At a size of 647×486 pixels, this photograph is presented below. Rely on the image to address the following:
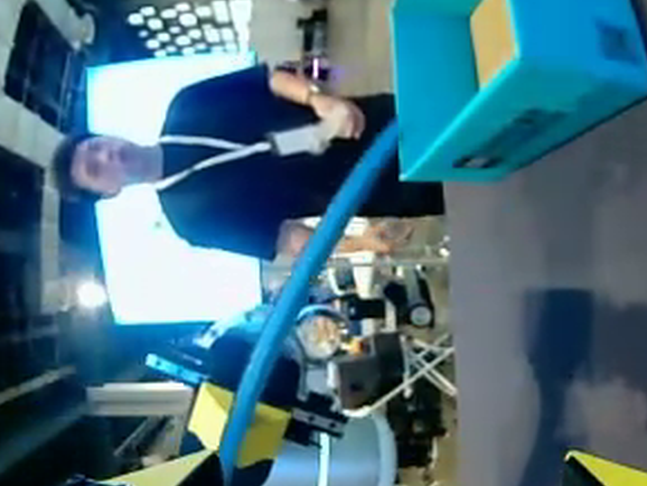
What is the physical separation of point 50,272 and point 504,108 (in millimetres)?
6437

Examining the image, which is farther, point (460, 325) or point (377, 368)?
point (377, 368)

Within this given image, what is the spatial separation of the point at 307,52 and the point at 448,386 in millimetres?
5267

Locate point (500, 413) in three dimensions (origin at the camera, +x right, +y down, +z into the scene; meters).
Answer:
(0.269, 0.262, 0.656)

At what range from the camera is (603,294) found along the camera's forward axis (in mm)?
412

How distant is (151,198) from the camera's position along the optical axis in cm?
167.9

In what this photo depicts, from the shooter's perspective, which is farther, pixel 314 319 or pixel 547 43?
pixel 314 319

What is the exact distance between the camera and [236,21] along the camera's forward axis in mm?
6556

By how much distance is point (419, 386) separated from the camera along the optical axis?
311.0 cm

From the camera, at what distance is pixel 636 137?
35.2 cm

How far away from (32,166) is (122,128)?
4.813 m

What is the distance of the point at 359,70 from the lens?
5.482 meters

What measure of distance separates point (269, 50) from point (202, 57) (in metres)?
5.433

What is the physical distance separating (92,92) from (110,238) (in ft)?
1.820

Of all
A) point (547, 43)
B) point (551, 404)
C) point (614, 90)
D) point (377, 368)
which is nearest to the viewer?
point (547, 43)

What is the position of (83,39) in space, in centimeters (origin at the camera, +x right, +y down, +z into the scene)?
(-369.7, -310.6, 601.8)

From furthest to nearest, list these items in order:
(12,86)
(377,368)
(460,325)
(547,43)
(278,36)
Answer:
(278,36), (12,86), (377,368), (460,325), (547,43)

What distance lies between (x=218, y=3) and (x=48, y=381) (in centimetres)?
579.7

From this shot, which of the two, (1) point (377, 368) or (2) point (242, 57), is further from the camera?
(1) point (377, 368)

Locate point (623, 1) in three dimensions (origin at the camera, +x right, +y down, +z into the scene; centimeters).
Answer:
(25.9, -23.1, 32.4)

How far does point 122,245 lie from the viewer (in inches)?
67.72

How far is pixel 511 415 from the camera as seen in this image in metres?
0.618

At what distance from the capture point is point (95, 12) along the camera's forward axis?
20.292 feet
